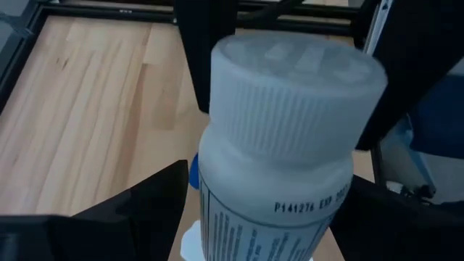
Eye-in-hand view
How far would the fingers have to move in a straight line to touch the white-capped bottle? Measure in cm. Just the number.

6.8

